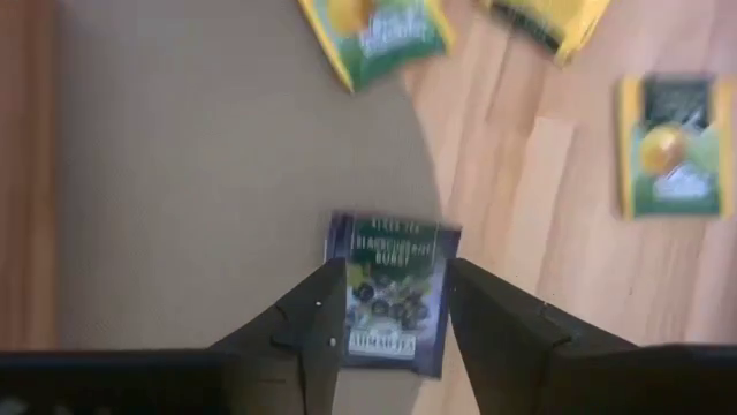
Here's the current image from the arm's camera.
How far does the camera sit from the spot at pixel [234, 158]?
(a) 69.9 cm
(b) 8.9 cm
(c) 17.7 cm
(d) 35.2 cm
c
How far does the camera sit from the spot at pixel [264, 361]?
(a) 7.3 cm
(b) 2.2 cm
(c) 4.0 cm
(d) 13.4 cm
c
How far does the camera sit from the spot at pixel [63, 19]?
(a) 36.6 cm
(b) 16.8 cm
b
